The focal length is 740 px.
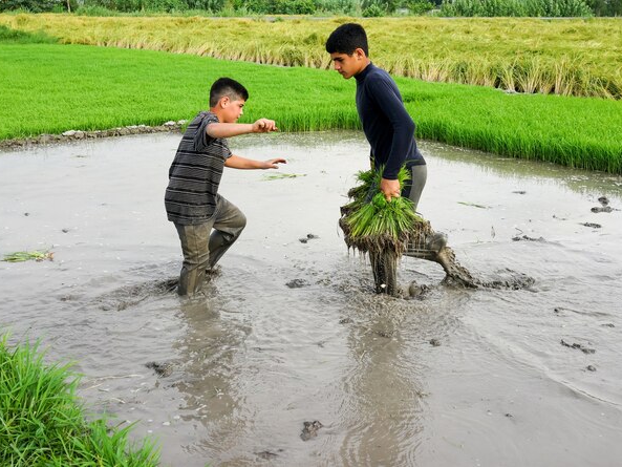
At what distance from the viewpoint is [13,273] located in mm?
5476

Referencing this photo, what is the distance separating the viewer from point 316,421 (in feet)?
11.3

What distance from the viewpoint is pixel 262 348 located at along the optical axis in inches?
169

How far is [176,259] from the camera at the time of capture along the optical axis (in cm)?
584

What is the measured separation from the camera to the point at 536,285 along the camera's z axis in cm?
527

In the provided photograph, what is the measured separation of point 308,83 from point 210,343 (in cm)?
1212

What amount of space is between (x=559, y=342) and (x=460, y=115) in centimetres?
735

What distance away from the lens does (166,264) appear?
572 centimetres

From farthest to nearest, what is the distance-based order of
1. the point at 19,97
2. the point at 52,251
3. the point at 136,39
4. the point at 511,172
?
the point at 136,39, the point at 19,97, the point at 511,172, the point at 52,251

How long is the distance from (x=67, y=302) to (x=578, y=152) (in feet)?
20.9

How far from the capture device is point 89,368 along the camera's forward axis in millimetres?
4018

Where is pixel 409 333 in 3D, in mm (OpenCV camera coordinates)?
(596, 602, 4497)

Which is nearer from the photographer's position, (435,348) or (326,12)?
(435,348)

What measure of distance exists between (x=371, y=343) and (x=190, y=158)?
5.34ft

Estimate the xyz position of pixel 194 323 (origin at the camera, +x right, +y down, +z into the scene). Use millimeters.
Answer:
(-728, 564, 4660)

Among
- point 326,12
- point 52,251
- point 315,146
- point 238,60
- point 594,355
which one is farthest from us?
point 326,12

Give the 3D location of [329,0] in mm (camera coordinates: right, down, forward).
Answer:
(1445, -17833, 56994)

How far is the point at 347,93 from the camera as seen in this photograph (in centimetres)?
1441

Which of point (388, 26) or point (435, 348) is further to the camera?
point (388, 26)

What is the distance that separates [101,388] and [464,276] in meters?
2.64

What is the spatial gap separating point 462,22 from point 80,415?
104 feet

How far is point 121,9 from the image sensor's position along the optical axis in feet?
177

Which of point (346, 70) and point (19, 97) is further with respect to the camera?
point (19, 97)
